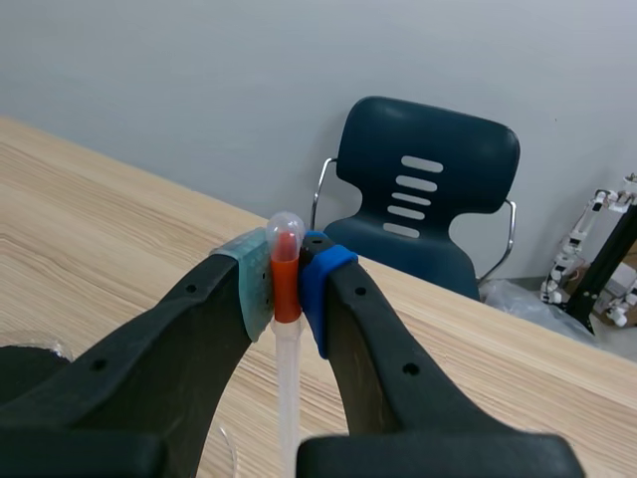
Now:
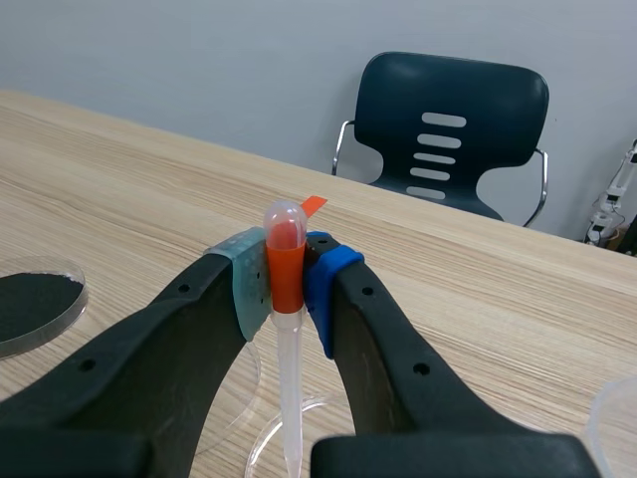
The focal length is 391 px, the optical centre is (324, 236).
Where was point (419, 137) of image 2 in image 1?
[397, 179]
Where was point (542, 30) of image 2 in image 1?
[518, 84]
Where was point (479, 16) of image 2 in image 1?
[460, 67]
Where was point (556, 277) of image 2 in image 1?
[509, 359]
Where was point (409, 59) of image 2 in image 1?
[393, 105]
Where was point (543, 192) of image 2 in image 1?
[510, 241]
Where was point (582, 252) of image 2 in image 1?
[535, 332]
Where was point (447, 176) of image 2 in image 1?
[422, 216]
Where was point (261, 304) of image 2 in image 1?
on the gripper
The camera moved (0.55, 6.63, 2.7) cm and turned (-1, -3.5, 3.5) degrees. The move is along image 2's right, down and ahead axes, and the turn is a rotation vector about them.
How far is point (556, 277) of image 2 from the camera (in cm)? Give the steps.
Match in image 1: (509, 359)
Lens distortion: small
Without the rotation = (509, 359) rotated by (1, 3.5, -3.5) degrees = (545, 343)
Shift in y = 343 - 277 = 66 px
Pixels from centre = 343 - 236 = 107 px
Depth = (focal length * move down - pixels from centre * move ahead) / shift = (391 * 6.63 - 107 * 2.7) / 66 = (2592.33 - 288.9) / 66 = 2303.43 / 66 = 34.9 cm
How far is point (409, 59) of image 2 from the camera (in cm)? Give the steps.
Match in image 1: (393, 105)
Lens distortion: small
Without the rotation = (393, 105) rotated by (1, 3.5, -3.5) degrees = (410, 91)
Shift in y = 91 - 59 = 32 px
Pixels from centre = 91 - 236 = -145 px
Depth = (focal length * move down - pixels from centre * move ahead) / shift = (391 * 6.63 - (-145) * 2.7) / 32 = (2592.33 - (-391.5)) / 32 = 2983.83 / 32 = 93.2 cm
